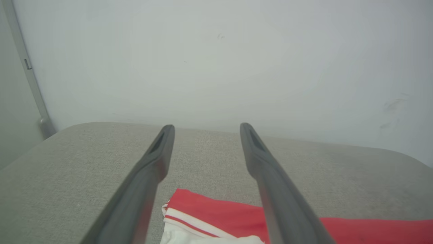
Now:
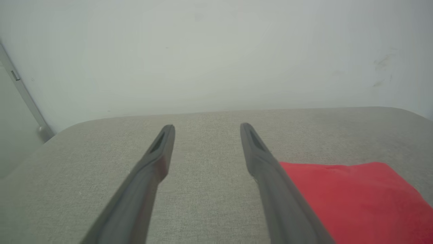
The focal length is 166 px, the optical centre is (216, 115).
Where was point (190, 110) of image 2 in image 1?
[197, 125]
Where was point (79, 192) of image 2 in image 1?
[77, 203]
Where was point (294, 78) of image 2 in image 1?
[304, 109]
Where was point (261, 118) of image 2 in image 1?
[271, 147]
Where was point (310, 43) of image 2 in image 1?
[323, 79]
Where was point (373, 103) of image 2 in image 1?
[378, 144]
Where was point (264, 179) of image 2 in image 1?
on the gripper
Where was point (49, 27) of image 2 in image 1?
[72, 25]
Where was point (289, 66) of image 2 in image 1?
[300, 97]
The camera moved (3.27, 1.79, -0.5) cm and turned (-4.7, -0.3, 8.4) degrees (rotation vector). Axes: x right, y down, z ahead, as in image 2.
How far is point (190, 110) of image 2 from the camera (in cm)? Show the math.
Match in image 1: (197, 125)
Lens distortion: small
With the camera's turn undone = (197, 125) rotated by (4.7, 0.3, -8.4) degrees = (199, 114)
Disparity in x = 199 − 190 = 9 px, too small to triangulate
Estimated depth ≈ 67.9 cm
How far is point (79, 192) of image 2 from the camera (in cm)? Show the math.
Match in image 1: (77, 203)
Lens distortion: too large to triangulate
Estimated depth ≈ 25.4 cm
